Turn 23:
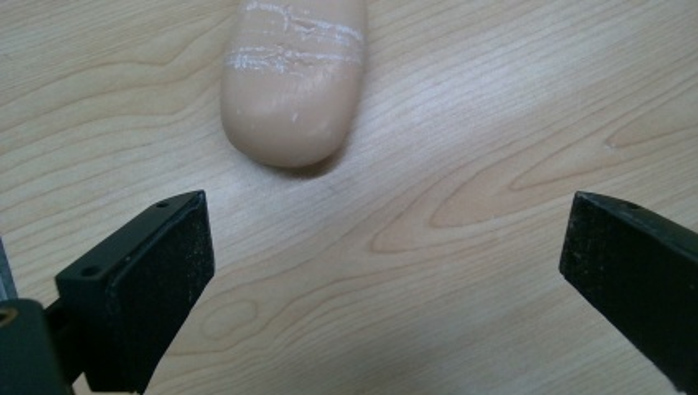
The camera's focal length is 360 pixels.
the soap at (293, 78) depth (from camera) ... 5.4 inches
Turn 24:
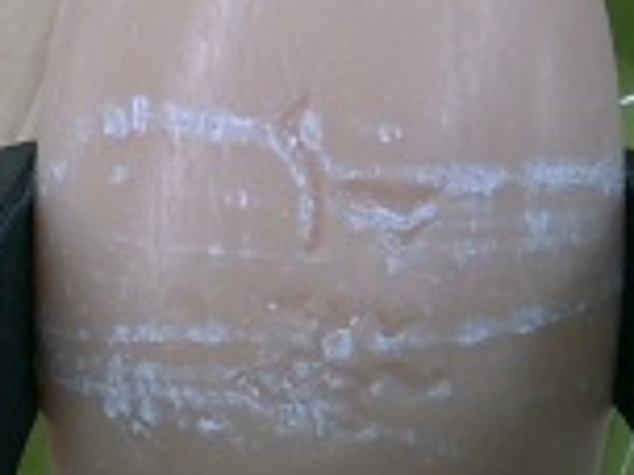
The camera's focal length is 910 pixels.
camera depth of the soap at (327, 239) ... 2.7 inches
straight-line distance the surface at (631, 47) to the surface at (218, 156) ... 3.8 inches
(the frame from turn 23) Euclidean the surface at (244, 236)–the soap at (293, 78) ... 2.7 inches
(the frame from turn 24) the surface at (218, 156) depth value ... 2.7 inches
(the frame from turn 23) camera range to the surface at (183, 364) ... 5.8 inches
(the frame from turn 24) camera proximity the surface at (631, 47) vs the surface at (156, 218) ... the surface at (156, 218)
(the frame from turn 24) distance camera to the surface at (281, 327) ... 2.8 inches
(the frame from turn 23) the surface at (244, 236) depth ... 6.1 inches
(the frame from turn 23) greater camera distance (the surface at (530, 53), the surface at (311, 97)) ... the surface at (530, 53)
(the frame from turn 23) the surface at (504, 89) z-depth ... 6.5 inches
